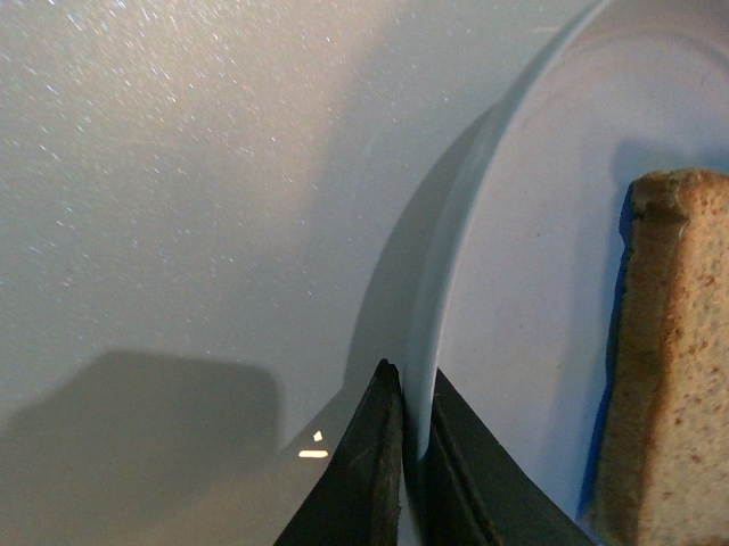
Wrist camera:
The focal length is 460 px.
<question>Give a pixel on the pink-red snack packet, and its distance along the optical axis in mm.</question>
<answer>No pink-red snack packet in view, so I can't say.</answer>
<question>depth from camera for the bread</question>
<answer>113 mm.</answer>
